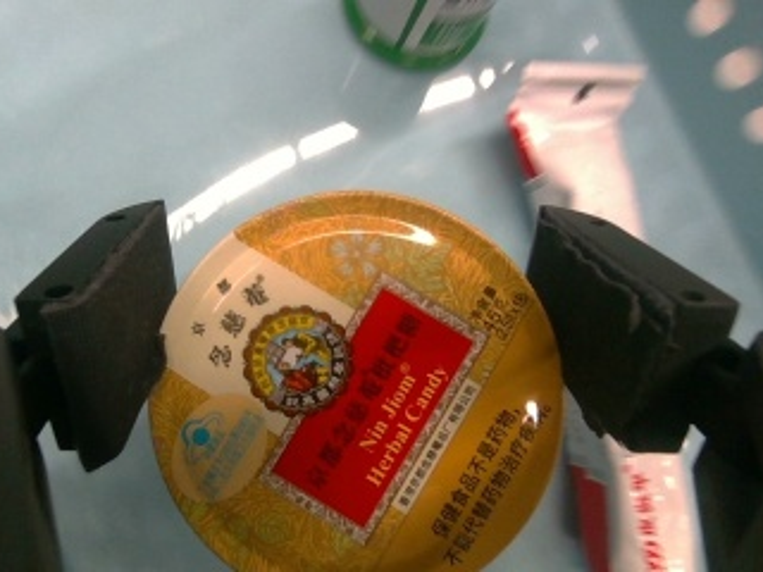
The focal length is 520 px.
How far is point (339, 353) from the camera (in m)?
0.079
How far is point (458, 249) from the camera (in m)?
0.081
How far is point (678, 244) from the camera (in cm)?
14.0
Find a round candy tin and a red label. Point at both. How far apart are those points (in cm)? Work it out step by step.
Round candy tin: pixel (354, 399), depth ≈ 7.9 cm
Red label: pixel (342, 458), depth ≈ 7.8 cm
Offset across the image ≈ 0.9 cm
Depth offset = 7.9 - 7.8 = 0.1 cm
Straight-line distance = √(offset across the image² + depth offset²) = √(0.9² + 0.1²) = 0.9 cm
